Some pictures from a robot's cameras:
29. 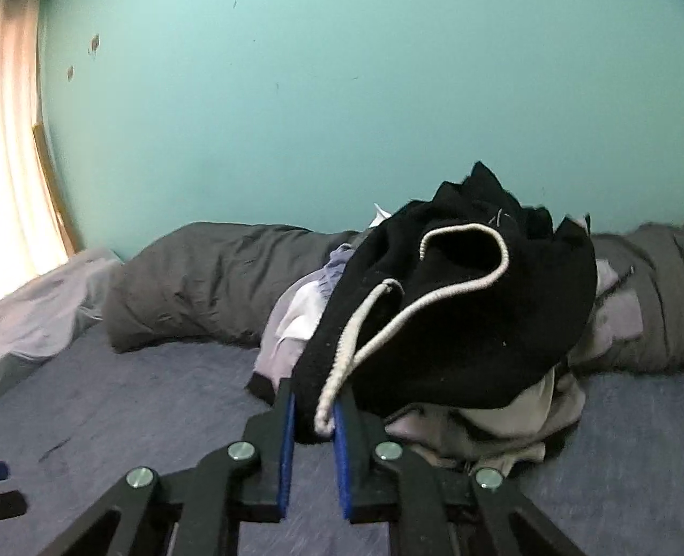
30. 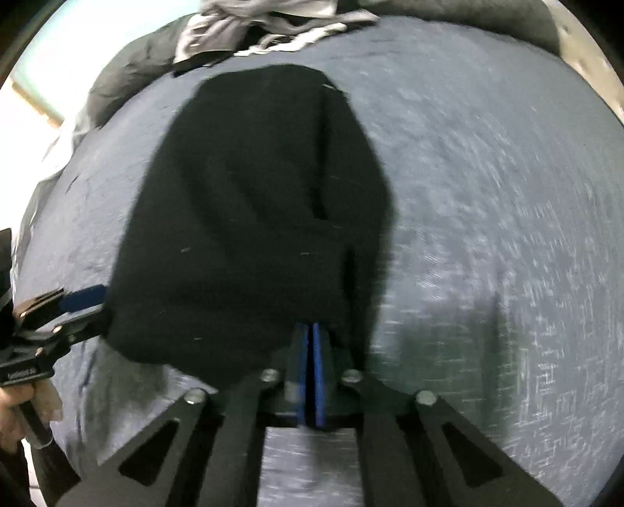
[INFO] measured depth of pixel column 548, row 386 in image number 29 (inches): 13.3
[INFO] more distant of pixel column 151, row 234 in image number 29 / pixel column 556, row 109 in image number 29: pixel column 151, row 234 in image number 29
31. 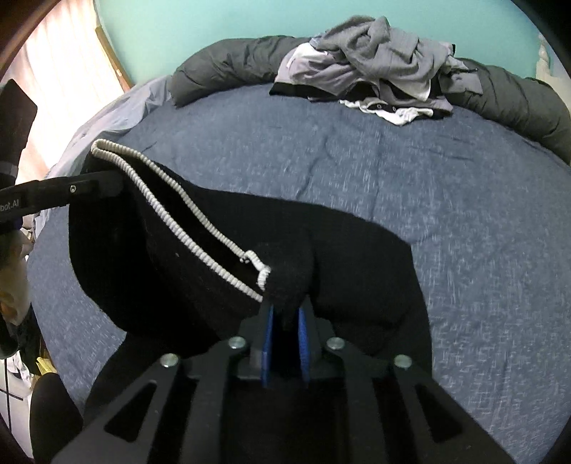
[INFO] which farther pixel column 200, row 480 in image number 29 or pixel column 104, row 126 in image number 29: pixel column 104, row 126 in image number 29
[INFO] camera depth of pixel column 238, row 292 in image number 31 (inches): 5.1
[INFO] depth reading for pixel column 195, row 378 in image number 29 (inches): 23.7
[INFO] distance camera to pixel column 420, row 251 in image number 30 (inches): 5.6
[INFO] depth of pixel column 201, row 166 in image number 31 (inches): 16.4
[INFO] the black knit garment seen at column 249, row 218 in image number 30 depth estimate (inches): 6.0
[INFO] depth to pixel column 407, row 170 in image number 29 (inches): 31.6
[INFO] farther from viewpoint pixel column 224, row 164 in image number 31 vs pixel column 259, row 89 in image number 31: pixel column 259, row 89 in image number 31
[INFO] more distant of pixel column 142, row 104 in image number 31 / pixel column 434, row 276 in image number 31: pixel column 142, row 104 in image number 31
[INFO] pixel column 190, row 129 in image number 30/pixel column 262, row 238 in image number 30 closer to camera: pixel column 262, row 238 in image number 30
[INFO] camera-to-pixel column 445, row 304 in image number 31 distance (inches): 7.8
